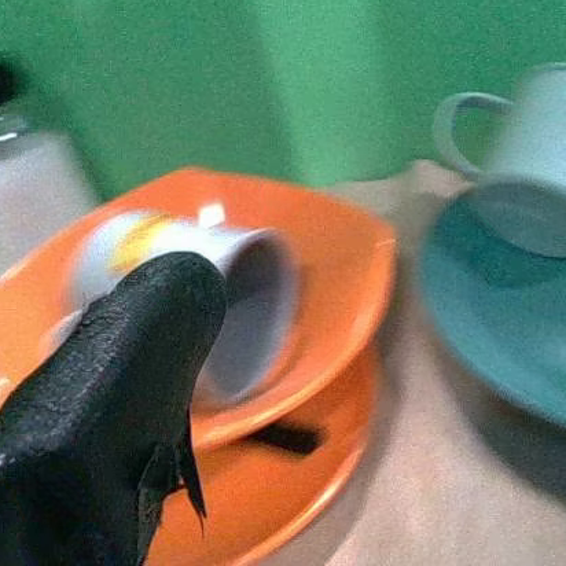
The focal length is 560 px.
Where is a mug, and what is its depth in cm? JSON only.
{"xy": [555, 177], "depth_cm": 26.7}
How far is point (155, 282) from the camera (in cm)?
8.3
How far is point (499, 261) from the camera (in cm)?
31.0
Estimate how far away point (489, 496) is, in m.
0.214
